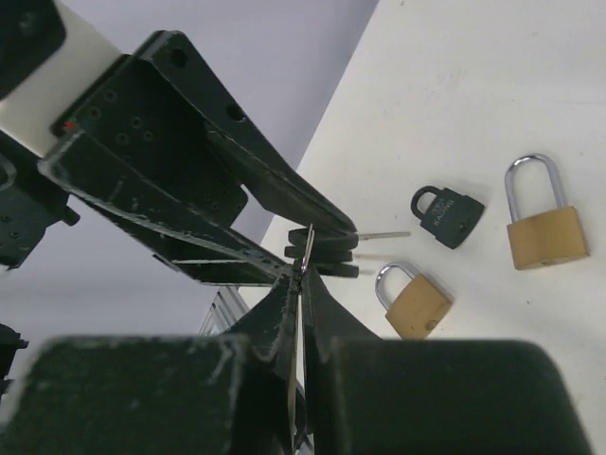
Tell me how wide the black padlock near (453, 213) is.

0.051 metres.

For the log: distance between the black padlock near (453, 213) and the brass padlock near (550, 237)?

0.096 metres.

